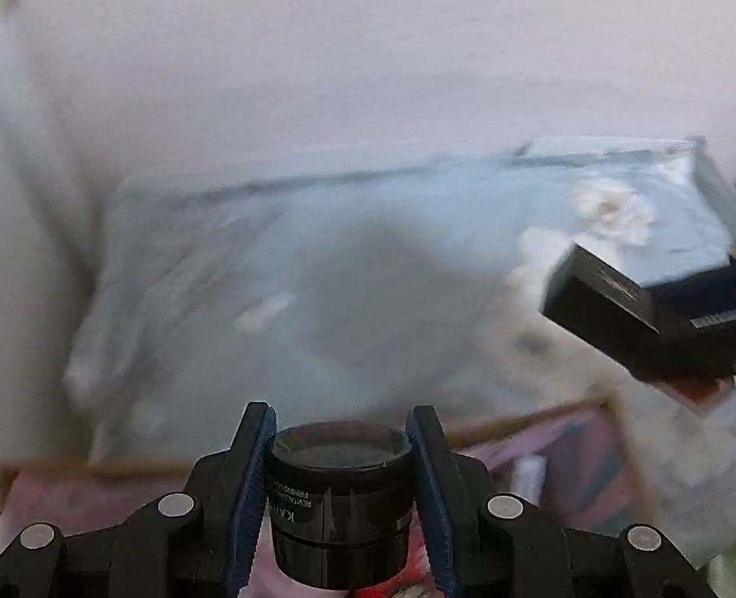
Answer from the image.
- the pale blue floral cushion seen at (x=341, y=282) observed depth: 33.0 centimeters.
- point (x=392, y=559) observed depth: 9.8 centimeters.
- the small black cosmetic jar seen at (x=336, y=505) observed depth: 9.0 centimeters.
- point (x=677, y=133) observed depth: 45.3 centimeters.
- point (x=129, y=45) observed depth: 25.2 centimeters.
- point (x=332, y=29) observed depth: 29.5 centimeters.
